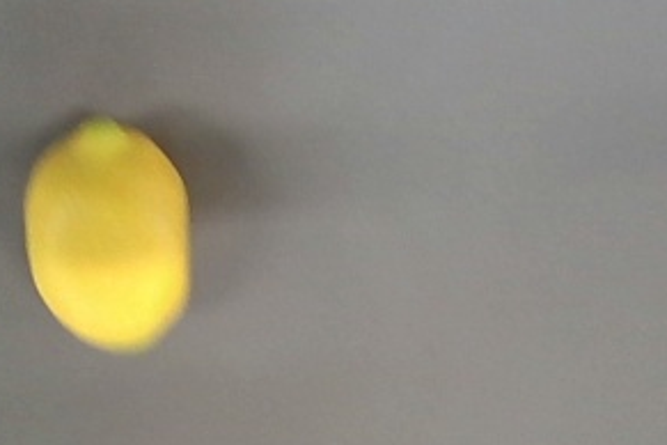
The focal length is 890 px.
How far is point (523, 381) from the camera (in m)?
0.420
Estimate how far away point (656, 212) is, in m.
0.396
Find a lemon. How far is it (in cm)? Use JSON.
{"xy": [104, 193], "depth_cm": 31.6}
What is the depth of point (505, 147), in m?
0.378
